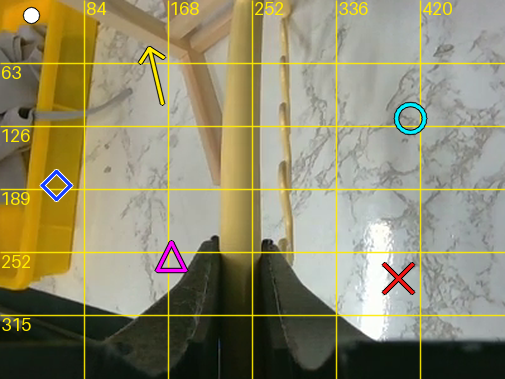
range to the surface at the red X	327 mm
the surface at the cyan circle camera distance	336 mm
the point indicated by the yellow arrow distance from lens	497 mm
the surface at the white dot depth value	639 mm
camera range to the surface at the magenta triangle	446 mm
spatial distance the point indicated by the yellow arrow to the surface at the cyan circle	282 mm
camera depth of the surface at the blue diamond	502 mm
